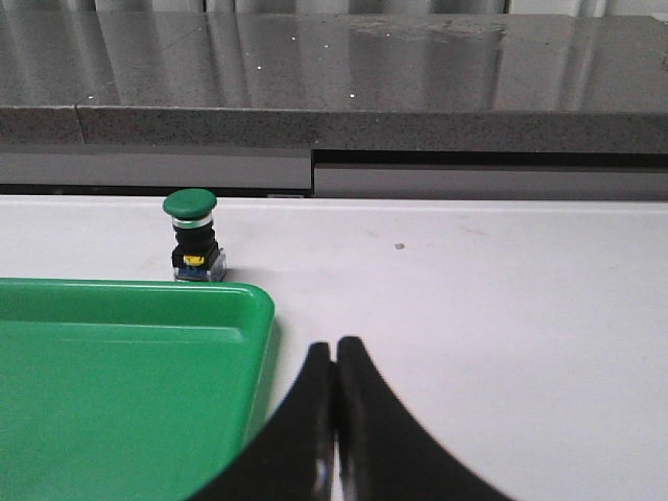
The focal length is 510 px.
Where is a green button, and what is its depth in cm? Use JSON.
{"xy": [193, 203], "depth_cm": 37.5}
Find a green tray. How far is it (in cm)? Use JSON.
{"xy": [128, 378], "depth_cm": 33.0}
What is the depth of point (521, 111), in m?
0.490
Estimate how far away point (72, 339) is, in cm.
36.0
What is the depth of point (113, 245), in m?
0.468
